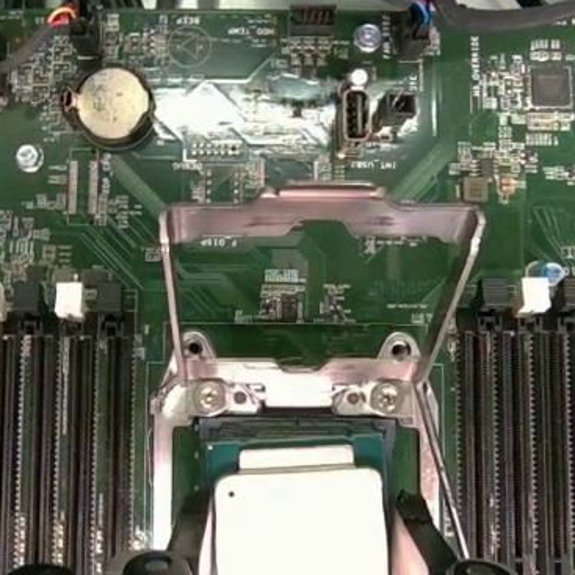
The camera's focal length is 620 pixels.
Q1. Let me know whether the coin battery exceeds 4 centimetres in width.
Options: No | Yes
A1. No

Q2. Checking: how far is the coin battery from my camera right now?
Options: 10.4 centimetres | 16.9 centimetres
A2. 16.9 centimetres

